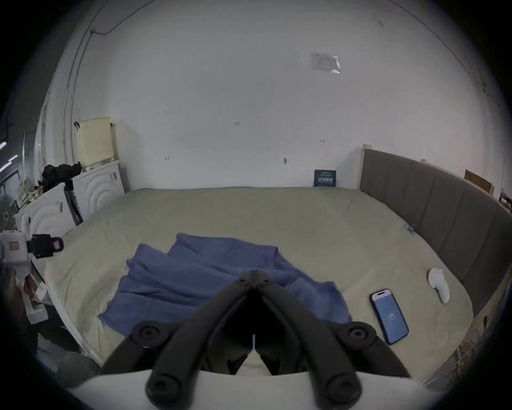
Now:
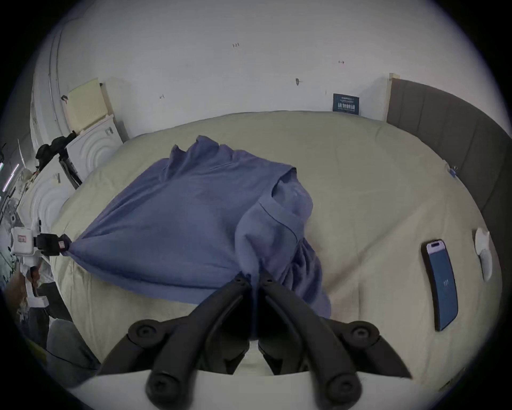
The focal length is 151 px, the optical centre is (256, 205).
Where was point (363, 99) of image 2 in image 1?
[340, 171]
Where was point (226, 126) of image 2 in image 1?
[227, 203]
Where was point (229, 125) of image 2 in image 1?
[229, 202]
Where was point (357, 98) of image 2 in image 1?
[334, 172]
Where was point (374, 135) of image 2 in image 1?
[345, 212]
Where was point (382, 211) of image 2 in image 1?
[340, 278]
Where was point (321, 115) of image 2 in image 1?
[303, 192]
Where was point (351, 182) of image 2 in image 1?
[320, 261]
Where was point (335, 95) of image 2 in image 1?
[316, 171]
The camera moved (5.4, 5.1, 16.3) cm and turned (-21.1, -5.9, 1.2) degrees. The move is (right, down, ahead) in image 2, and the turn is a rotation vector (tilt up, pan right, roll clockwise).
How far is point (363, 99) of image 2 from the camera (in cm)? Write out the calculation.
Match in image 1: (340, 171)
Lens distortion: too large to triangulate
Estimated depth: about 64.2 cm
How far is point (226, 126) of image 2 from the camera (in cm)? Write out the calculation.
Match in image 1: (227, 203)
Lens distortion: too large to triangulate
Estimated depth: about 61.9 cm
